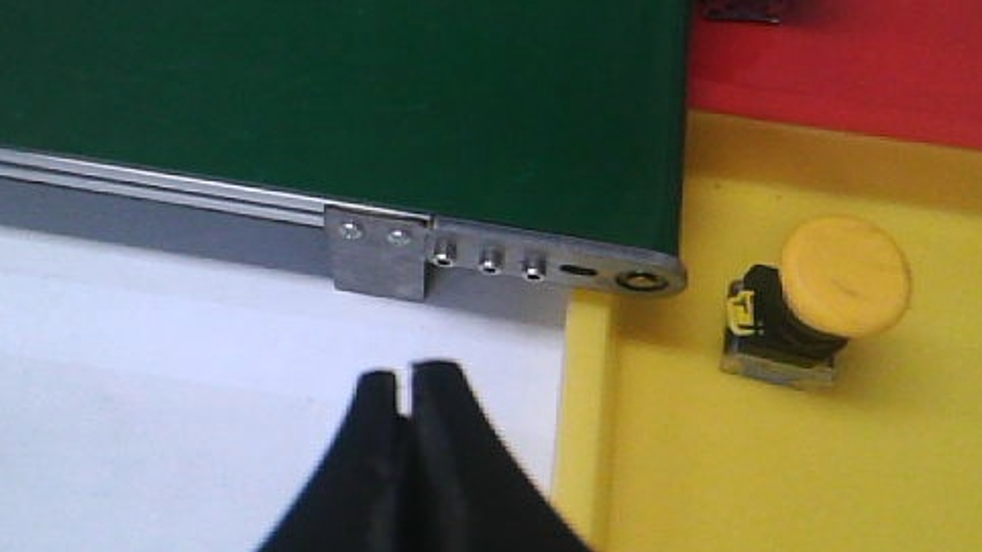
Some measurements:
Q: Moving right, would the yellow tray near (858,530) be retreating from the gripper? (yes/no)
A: Yes.
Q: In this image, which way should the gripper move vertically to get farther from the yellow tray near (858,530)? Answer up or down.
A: up
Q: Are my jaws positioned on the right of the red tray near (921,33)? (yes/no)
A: No.
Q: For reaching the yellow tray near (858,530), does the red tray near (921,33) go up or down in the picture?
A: down
